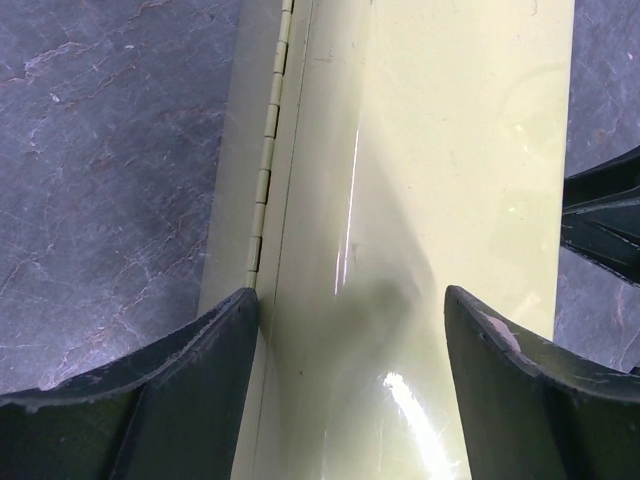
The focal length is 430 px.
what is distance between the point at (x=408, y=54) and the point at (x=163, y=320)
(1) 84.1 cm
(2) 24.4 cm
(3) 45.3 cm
(2)
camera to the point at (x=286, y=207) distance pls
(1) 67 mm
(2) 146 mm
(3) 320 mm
(2)
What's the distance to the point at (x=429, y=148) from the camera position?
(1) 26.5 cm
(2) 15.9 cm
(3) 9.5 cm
(2)
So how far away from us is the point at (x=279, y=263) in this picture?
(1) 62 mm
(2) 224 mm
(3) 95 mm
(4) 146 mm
(4)
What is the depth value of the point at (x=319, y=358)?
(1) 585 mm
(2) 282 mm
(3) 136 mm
(3)
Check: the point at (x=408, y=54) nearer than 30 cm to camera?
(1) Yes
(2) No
(1)
